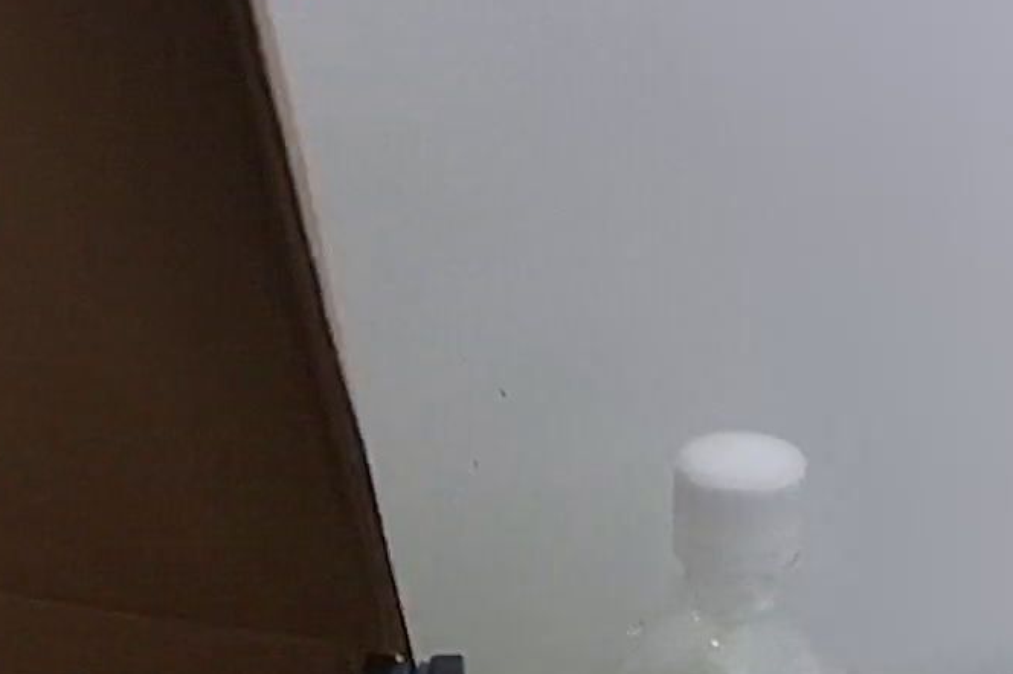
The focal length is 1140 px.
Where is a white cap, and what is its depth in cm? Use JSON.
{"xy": [739, 487], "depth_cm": 21.3}
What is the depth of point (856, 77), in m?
0.244
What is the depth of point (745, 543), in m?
0.216
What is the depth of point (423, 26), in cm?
26.6
